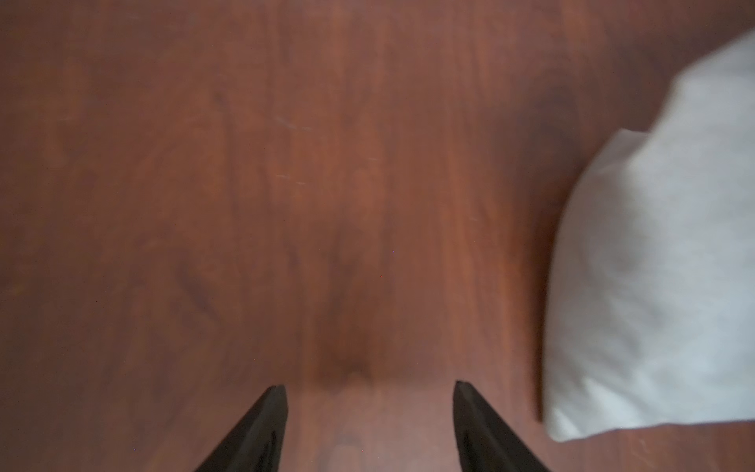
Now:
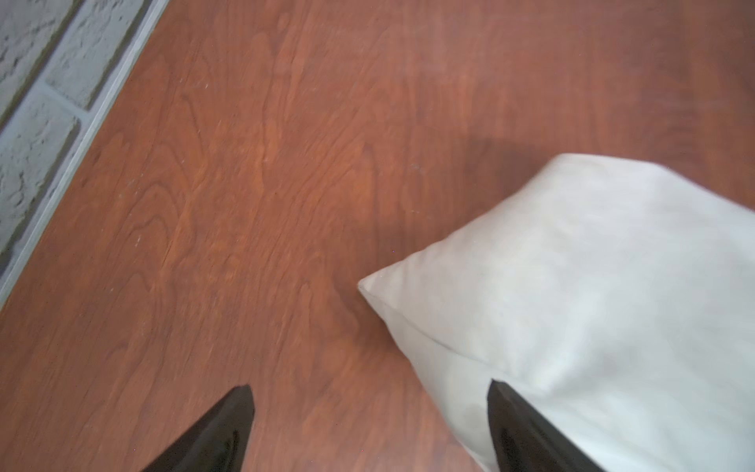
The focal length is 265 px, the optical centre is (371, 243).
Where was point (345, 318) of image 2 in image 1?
[197, 321]
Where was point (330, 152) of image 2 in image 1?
[164, 104]
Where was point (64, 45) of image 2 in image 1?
out of view
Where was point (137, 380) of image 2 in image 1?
out of view
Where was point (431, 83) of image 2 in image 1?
[298, 14]
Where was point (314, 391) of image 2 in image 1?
[159, 420]
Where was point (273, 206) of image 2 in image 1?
[81, 184]
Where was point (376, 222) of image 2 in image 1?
[233, 193]
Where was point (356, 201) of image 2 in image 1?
[204, 169]
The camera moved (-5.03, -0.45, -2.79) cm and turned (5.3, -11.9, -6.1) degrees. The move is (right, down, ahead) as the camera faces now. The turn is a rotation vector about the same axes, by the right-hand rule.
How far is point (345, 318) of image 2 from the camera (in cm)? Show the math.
Match in image 1: (197, 321)
Lens distortion: small
Without the rotation = (197, 321) rotated by (-5.3, 11.9, 6.1) degrees = (256, 324)
Shift in x = 256 - 345 = -89 px
Pixels from centre = 256 - 371 = -115 px
Depth = (focal length * move right - pixels from centre * move ahead) / shift = (265 * (-5.03) - (-115) * (-2.79)) / (-89) = (-1332.95 - 320.85) / (-89) = -1653.8 / (-89) = 18.6 cm
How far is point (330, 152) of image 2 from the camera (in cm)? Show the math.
Match in image 1: (164, 104)
Lens distortion: small, but non-square pixels can throw off triangulation
Estimated depth ~ 22.9 cm
